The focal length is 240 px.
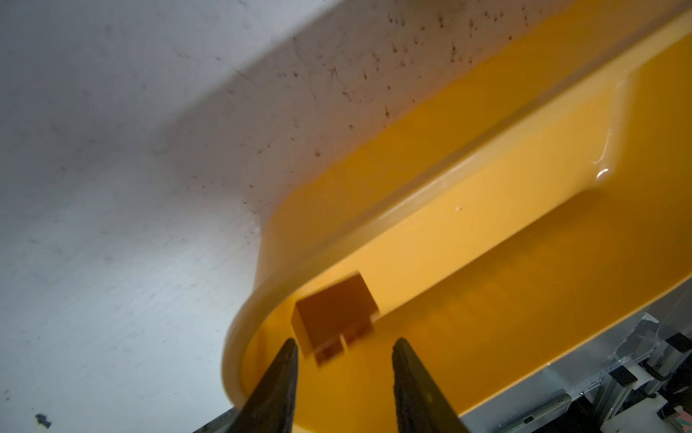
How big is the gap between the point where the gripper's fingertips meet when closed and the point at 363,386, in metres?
0.085

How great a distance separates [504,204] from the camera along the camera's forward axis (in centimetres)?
16.1

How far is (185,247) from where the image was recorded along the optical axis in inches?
4.70

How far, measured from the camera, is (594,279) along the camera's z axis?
0.510ft

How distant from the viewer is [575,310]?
151mm

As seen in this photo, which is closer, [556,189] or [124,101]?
[124,101]

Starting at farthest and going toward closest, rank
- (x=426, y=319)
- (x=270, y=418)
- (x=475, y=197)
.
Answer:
(x=426, y=319) → (x=475, y=197) → (x=270, y=418)

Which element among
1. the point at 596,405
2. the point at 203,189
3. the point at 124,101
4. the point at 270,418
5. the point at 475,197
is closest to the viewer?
the point at 270,418

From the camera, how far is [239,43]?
0.086 meters

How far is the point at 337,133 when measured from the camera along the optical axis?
0.112 meters

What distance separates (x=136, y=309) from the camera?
129 mm

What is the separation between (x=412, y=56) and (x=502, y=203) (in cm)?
11.0

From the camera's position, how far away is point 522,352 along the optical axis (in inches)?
5.93

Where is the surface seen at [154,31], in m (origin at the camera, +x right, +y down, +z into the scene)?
(-0.062, -0.054, 0.079)

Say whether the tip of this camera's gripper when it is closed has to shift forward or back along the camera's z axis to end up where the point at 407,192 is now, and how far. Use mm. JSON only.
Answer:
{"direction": "back", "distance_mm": 37}

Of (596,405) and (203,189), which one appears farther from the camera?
(596,405)

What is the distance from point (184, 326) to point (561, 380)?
0.579 meters

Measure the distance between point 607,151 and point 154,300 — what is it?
0.287 meters

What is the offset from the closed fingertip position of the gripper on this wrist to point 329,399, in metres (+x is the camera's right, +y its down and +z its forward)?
(-0.007, 0.043, 0.035)

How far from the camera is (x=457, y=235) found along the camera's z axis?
0.535 feet

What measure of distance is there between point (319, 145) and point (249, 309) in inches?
2.88

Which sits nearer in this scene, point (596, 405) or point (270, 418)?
point (270, 418)

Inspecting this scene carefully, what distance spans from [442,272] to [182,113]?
0.177 m

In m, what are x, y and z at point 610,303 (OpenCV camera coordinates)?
(0.160, 0.052, 0.146)

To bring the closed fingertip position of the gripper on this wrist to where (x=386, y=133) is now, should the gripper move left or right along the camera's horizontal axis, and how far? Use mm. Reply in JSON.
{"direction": "right", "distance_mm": 20}

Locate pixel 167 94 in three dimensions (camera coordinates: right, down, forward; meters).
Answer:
(-0.064, -0.039, 0.088)

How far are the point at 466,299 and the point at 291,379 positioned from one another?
144 mm
